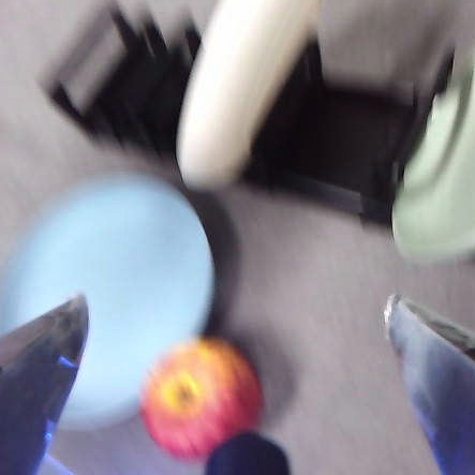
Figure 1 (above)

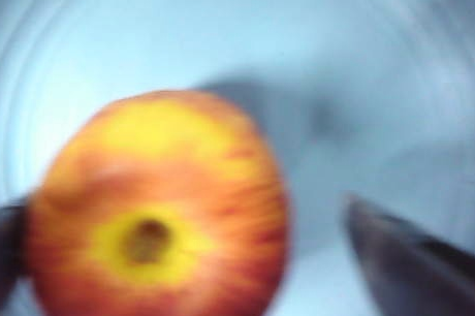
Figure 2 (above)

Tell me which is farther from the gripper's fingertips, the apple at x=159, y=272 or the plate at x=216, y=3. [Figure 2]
The plate.
